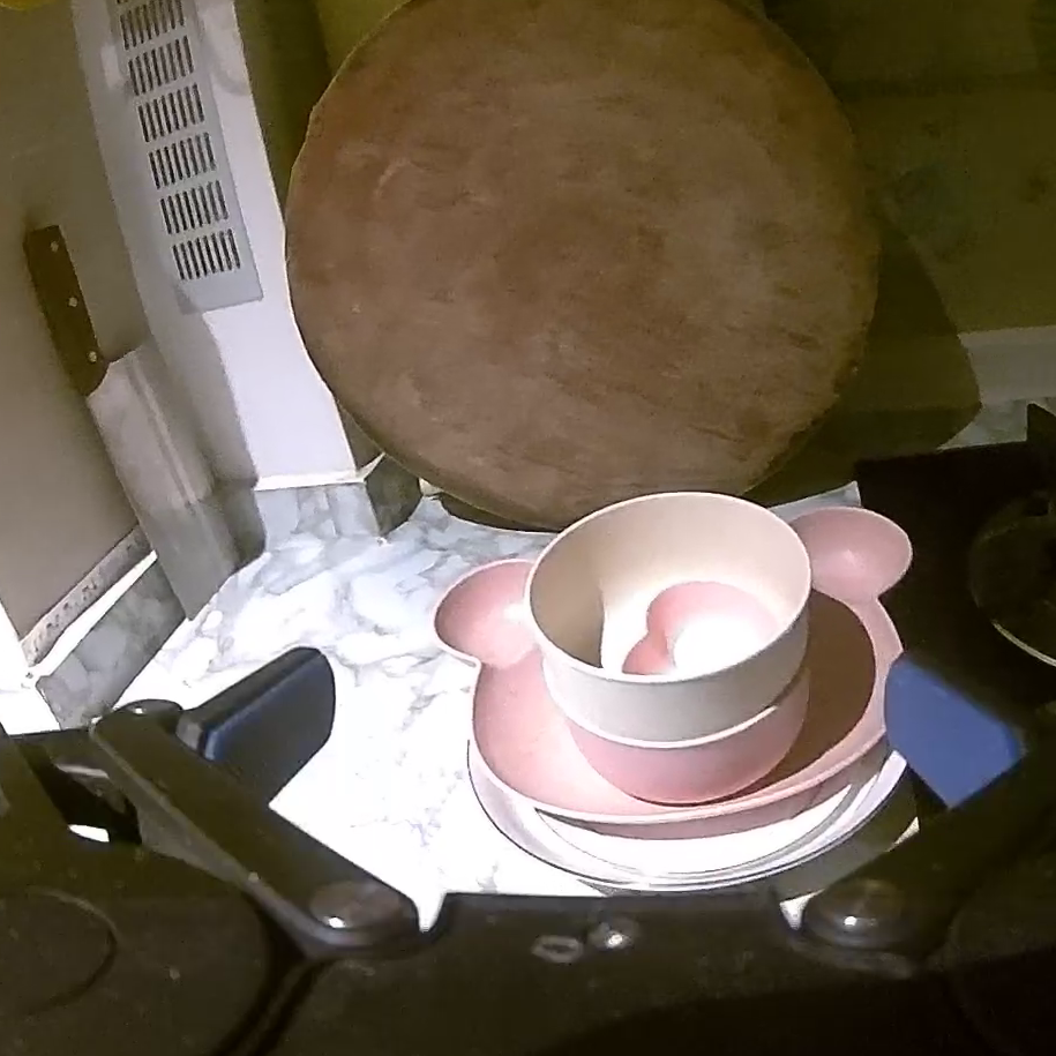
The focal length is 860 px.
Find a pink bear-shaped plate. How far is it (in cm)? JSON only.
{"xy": [859, 553], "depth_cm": 43.1}
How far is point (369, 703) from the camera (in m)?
0.467
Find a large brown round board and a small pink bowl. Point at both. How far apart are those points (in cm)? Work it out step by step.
Large brown round board: pixel (583, 234), depth ≈ 50.0 cm
Small pink bowl: pixel (691, 771), depth ≈ 31.1 cm
Difference across the image ≈ 25.5 cm
Depth difference = 50.0 - 31.1 = 18.9 cm
Distance = sqrt(difference across the image^2 + depth difference^2) = sqrt(25.5^2 + 18.9^2) = 31.7 cm
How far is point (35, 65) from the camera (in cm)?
45.7
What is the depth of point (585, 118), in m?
0.466
